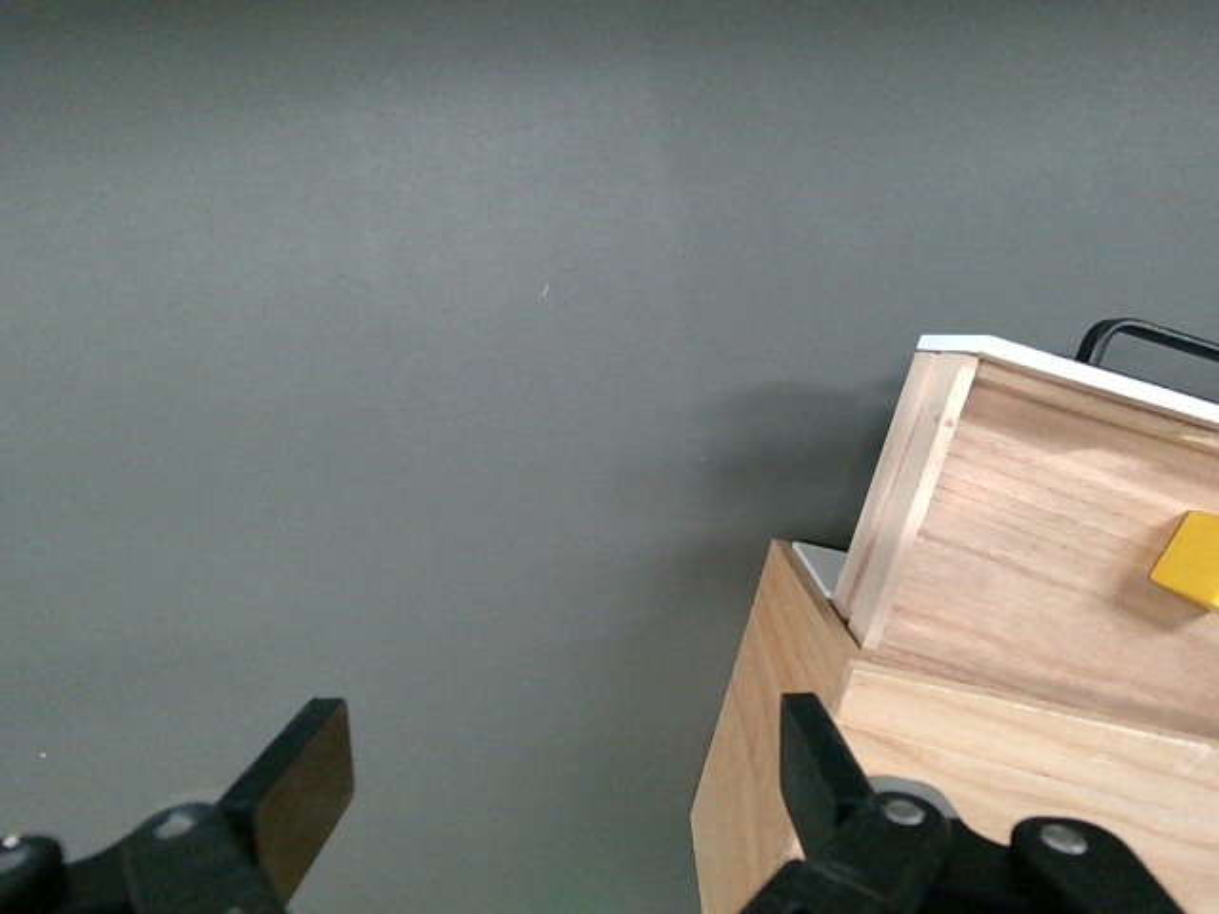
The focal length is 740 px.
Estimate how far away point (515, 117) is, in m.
0.505
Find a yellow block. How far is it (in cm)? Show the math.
Position in the image: (1187, 570)
Opposite edges: (1184, 516), (1184, 596)
Span in pixels = 596 - 516 = 80 px
Real span ~ 4.7 cm
Distance from the camera = focal length * real span / span in pixels = 740 * 4.7 / 80 = 43.5 cm
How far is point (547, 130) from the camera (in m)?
0.507
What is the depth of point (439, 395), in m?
0.551
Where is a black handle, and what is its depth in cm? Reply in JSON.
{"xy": [1098, 337], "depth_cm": 41.0}
